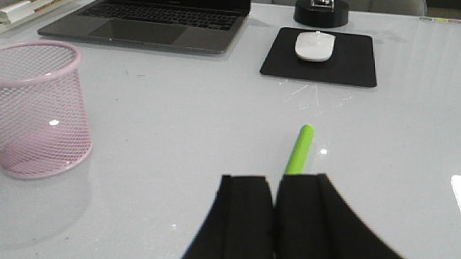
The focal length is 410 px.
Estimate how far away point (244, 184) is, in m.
0.11
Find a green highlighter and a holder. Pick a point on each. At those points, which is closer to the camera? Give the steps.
Green highlighter: at (300, 148), depth ≈ 41.3 cm
Holder: at (39, 110), depth ≈ 34.6 cm
Comparison: 34.6 < 41.3
Closer to the camera: holder
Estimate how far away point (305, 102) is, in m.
0.52
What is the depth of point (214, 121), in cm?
47.3
